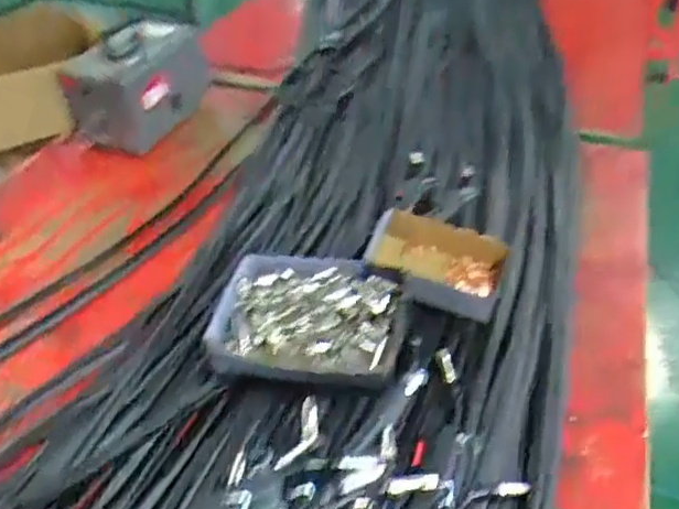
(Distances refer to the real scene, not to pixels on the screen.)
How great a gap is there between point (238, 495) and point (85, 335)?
0.51 meters

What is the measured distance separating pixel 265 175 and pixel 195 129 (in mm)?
174

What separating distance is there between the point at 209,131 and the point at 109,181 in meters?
0.23

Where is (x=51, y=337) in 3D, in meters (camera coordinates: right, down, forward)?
(-0.434, 0.125, 1.022)

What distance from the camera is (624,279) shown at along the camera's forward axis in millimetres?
1204

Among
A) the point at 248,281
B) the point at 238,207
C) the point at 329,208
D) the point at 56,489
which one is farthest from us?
the point at 329,208

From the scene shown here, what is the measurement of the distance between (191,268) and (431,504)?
1.955 feet

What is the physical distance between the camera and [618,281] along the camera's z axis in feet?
3.93

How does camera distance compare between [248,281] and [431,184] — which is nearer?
[248,281]

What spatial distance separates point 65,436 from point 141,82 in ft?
2.50

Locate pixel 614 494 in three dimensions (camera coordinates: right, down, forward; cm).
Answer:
(33.0, 28.7, 77.2)

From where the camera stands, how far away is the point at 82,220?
1.37 meters

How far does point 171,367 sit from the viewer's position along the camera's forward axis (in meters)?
0.93

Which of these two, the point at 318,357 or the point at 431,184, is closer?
the point at 318,357

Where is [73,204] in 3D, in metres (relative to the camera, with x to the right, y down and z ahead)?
(-0.538, -0.103, 1.360)

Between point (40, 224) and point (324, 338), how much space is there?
75.6 centimetres

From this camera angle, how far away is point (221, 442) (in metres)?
0.80

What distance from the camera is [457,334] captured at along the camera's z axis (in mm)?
903

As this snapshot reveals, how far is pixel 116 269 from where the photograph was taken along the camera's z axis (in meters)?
1.08

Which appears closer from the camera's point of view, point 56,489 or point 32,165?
point 56,489

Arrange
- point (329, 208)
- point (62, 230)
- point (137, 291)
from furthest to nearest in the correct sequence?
point (329, 208), point (62, 230), point (137, 291)

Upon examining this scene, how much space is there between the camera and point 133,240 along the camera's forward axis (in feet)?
3.63

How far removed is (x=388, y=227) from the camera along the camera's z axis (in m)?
1.02
